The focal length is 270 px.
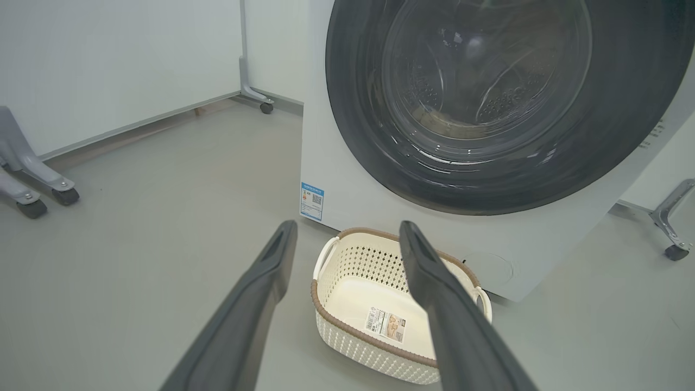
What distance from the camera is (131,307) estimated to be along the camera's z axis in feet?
1.719

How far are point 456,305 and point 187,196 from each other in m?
0.906

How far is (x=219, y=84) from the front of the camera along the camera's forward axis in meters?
1.281

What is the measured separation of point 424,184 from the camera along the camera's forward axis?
1.638 feet

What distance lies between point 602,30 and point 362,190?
465 millimetres

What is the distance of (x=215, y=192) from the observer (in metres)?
0.844

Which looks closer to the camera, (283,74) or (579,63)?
(579,63)

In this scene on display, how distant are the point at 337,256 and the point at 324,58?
395mm

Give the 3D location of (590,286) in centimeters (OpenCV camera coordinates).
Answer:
(68.3, 27.1, 71.1)

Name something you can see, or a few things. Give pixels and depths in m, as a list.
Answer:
- washing machine door (358, 108): 0.492 m
- clothes (435, 116): 0.501 m

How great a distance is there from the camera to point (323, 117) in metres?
0.555

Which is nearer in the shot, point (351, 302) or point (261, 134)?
point (351, 302)

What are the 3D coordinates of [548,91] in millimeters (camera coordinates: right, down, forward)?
(311, -150, 395)

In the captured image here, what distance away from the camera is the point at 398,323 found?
0.556 meters

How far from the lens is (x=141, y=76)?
94.0 centimetres

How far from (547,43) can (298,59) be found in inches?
42.98

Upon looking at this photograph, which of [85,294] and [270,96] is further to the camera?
[270,96]

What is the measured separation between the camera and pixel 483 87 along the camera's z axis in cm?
44.1
